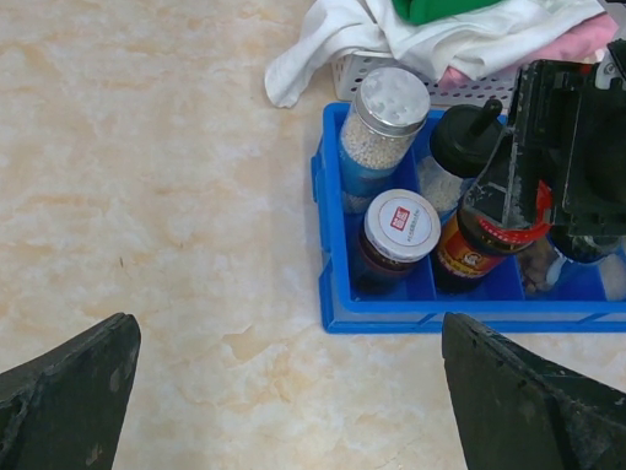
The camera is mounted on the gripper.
Input: What's the distance between the gripper's fingertips and the tray @ (408, 311)?
Output: 284 mm
Input: Check whether the red-lidded jar @ (476, 243) sits less than 200 mm away from the jaw tips.
Output: No
